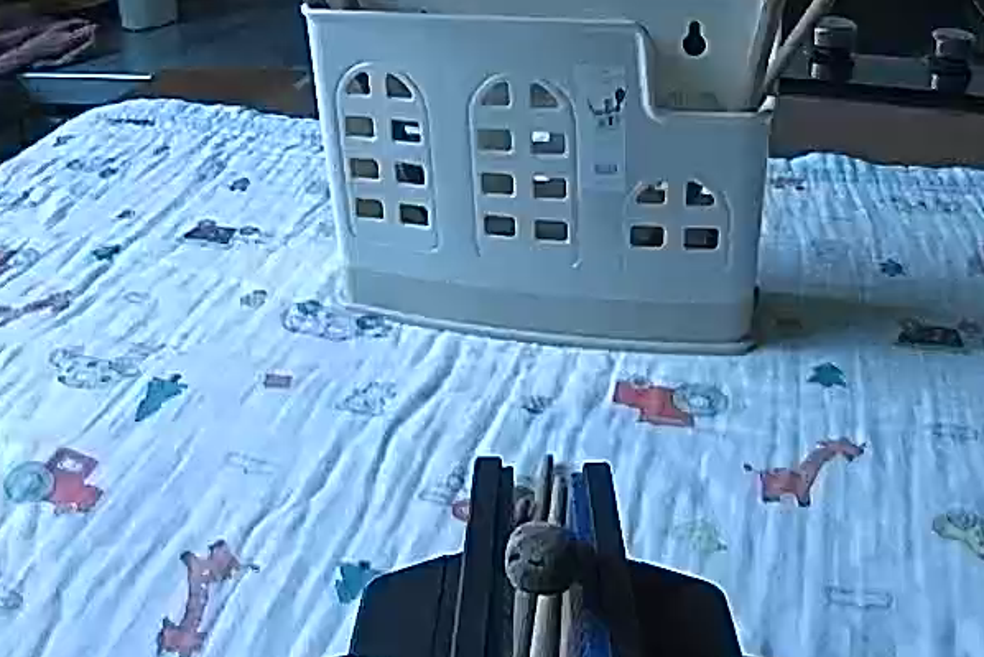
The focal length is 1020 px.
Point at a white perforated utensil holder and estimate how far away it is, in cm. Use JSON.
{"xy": [543, 153], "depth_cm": 40.4}
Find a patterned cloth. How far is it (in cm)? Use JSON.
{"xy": [86, 466], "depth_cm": 36.1}
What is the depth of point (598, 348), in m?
0.435
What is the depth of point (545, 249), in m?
0.424
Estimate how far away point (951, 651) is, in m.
0.273
